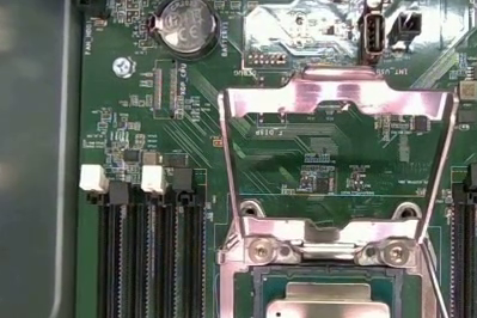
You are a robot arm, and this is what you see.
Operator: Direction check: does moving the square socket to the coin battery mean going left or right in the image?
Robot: left
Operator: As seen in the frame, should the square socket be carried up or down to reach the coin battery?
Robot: up
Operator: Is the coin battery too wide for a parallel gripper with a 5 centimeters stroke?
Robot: nope
